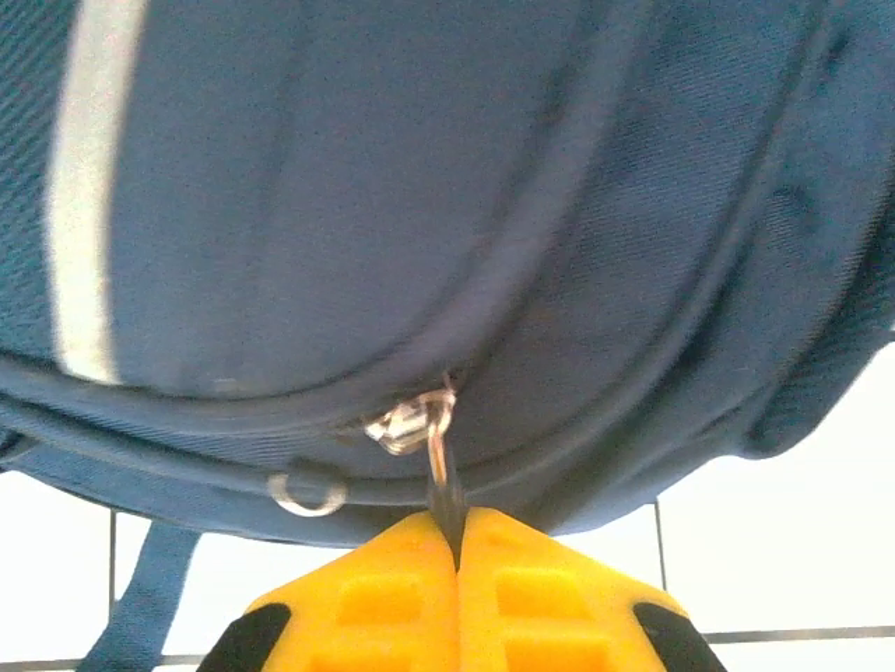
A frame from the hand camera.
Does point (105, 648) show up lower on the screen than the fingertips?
yes
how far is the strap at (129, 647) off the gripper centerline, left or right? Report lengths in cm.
11.7cm left
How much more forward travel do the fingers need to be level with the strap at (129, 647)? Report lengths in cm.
approximately 5.9cm
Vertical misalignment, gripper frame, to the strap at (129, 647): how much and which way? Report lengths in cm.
11.4cm down
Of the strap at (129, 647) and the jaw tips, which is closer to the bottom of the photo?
the strap at (129, 647)
